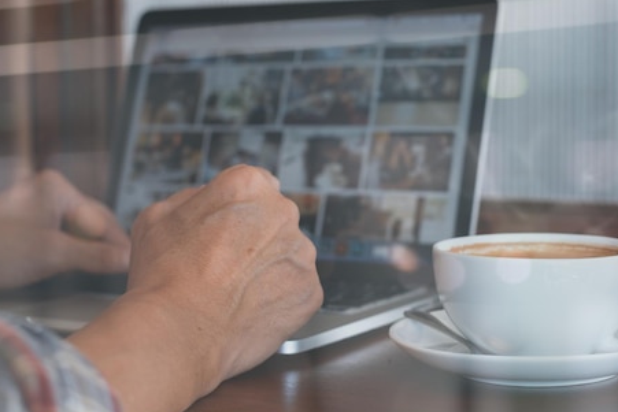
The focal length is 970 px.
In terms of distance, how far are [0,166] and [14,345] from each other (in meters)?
0.80

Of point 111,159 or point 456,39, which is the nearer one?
point 456,39

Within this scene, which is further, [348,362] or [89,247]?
[89,247]

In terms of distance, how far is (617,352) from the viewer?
419 millimetres

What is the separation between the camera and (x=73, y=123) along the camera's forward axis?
1.09 m

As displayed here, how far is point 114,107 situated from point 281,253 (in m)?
0.60

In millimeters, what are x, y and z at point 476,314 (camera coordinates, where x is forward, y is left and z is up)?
(456, -79, -51)

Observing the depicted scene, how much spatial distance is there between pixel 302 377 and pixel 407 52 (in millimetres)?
370

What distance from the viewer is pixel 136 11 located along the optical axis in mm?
1055

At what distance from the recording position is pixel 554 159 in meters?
0.80

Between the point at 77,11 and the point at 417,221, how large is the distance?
525 millimetres

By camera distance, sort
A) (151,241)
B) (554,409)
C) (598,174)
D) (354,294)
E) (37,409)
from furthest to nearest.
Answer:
(598,174) → (354,294) → (151,241) → (554,409) → (37,409)

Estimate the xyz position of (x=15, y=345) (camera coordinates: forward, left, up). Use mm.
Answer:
(290, 86, -41)

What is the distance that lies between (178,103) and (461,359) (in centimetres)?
51

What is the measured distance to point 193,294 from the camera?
46 centimetres

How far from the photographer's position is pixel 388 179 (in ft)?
2.53

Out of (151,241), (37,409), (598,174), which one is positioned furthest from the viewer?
(598,174)

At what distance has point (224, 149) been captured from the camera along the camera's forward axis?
85 centimetres

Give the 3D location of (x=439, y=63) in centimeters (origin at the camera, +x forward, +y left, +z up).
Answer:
(76, -10, 11)

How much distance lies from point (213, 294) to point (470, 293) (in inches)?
4.8

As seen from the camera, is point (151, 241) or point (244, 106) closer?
point (151, 241)

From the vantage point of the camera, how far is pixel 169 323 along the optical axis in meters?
0.43

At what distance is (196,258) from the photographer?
48 centimetres
